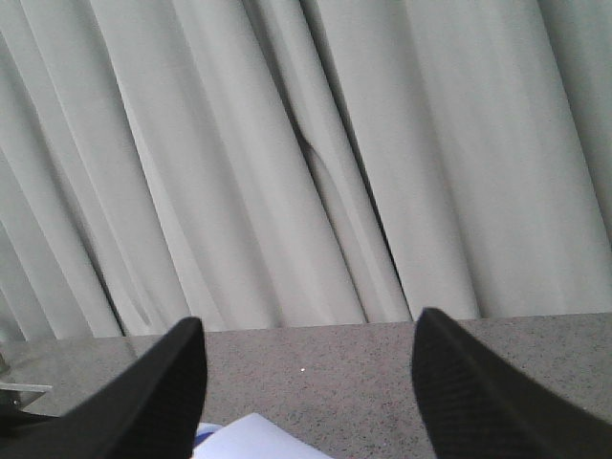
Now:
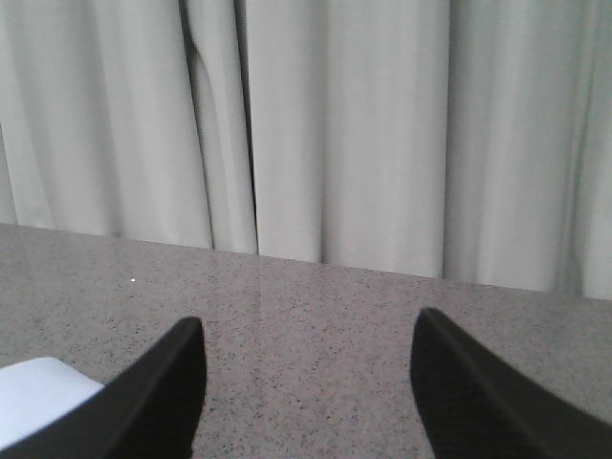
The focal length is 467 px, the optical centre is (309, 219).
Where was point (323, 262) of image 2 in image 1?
[484, 317]
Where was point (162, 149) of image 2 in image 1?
[300, 240]
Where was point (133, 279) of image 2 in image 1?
[303, 369]
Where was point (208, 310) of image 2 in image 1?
[380, 391]
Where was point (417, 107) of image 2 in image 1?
[542, 138]
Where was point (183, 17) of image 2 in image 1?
[292, 122]
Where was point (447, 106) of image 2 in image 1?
[576, 127]
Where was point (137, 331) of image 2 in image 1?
[318, 423]
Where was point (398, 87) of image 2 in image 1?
[515, 124]
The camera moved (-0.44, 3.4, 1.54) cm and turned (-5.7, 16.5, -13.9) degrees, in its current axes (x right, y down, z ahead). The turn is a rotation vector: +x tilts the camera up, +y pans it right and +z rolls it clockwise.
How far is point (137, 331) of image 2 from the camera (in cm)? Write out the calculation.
In image 1: (318, 423)
Lens distortion: small
Corrected for the turn = (318, 423) rotated by (5.7, -16.5, 13.9) degrees = (138, 358)
Parallax in y = 358 - 331 = 27 px
Pixels from centre = 358 - 219 = 139 px
Depth = (focal length · move down - pixels from centre · move ahead) / parallax = (467 · 3.4 - 139 · 1.54) / 27 = (1587.8 - 214.06) / 27 = 1373.74 / 27 = 50.9 cm
